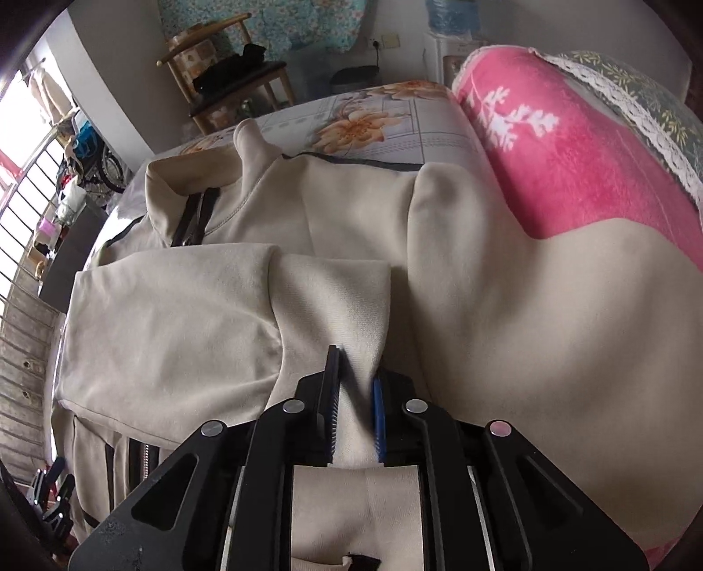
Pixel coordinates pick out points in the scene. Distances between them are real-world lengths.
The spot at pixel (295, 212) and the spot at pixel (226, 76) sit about 40.9 inches from each other.
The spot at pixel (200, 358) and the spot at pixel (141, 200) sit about 13.4 inches from each other.
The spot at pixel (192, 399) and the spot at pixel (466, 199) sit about 8.1 inches from each other.
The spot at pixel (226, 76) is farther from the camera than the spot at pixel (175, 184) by 19.6 inches.
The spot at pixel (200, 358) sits 5.7 inches from the camera.
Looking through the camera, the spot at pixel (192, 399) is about 5.2 inches away.
